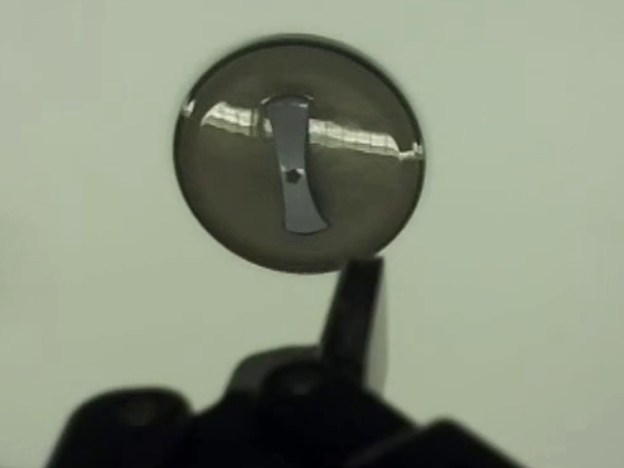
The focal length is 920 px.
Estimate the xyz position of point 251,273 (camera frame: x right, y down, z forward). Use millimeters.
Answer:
(-28, 18, 452)

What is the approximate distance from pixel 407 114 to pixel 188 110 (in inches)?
3.80

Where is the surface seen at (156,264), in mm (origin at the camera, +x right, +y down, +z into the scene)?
(-72, 14, 457)

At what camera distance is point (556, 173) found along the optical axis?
0.406 m

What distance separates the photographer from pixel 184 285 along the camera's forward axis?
1.510 ft

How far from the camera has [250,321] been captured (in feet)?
1.523

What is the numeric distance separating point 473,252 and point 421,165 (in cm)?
5.1

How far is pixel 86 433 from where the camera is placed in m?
0.112

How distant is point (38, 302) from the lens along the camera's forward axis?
0.476 metres

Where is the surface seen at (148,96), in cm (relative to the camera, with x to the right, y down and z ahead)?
(-7.1, -6.1, 41.9)

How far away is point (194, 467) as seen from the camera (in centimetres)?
11.4

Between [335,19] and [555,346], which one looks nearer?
[335,19]

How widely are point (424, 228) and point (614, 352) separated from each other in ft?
0.377

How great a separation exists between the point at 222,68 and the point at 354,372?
11.68 inches

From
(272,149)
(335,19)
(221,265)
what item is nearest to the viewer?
(335,19)

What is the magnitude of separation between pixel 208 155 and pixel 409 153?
90mm

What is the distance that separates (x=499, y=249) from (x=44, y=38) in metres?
0.222

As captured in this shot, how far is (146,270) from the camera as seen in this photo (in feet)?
1.508

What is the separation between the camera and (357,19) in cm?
38.9

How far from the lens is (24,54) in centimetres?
41.9

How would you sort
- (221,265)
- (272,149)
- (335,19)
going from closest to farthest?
(335,19)
(272,149)
(221,265)

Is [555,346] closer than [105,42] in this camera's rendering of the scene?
No

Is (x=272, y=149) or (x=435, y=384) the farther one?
(x=435, y=384)
